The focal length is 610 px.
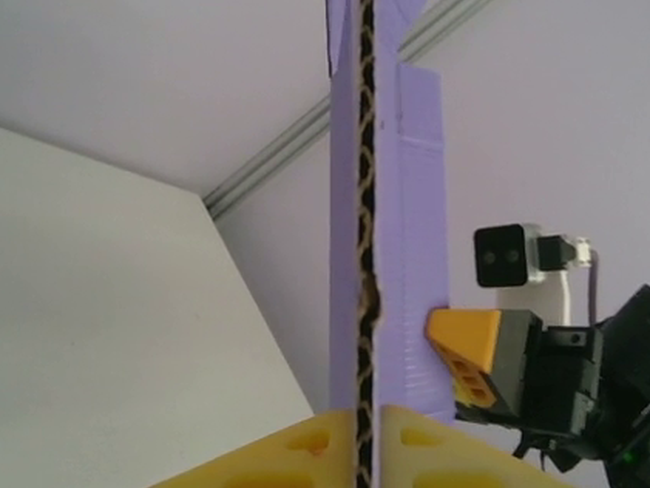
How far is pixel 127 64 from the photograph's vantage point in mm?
678

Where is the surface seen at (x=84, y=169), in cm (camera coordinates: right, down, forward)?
(-28.9, -9.1, 73.8)

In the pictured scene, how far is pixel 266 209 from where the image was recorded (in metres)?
0.970

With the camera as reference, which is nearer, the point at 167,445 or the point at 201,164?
the point at 167,445

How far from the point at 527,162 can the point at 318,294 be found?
358 millimetres

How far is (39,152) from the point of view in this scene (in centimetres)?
68.4

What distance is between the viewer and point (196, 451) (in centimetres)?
59.2

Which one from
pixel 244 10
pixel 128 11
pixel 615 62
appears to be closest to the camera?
pixel 128 11

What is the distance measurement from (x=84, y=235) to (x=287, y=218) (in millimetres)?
358

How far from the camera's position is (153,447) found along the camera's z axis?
1.808ft

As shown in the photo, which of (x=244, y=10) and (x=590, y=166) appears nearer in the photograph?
(x=244, y=10)

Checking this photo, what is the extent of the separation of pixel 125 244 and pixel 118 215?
4.7 cm

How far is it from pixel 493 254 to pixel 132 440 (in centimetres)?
34.7

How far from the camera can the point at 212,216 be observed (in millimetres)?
991

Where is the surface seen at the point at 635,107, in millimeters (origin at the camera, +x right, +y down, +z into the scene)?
(411, -181, 769)

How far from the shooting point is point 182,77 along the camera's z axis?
2.429 ft

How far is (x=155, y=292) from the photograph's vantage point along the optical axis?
70.0 cm

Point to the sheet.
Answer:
(402, 232)
